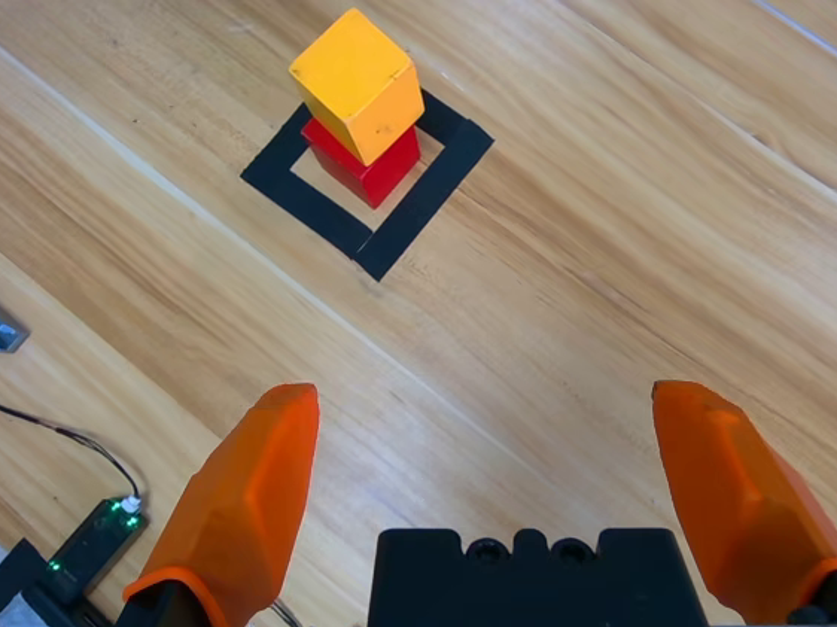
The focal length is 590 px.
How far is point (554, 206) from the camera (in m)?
0.32
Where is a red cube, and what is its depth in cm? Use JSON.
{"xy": [371, 182], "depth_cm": 29.7}
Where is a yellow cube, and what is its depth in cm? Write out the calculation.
Pixel: (359, 82)
Edges: (322, 123), (398, 47)
Size in the image = sqrt((398 - 322)**2 + (123 - 47)**2) = 107 px
Actual size ~ 4.8 cm
Depth = focal length * actual size / size in the image = 590 * 4.8 / 107 = 26.5 cm
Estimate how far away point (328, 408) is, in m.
0.31
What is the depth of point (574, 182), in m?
0.32
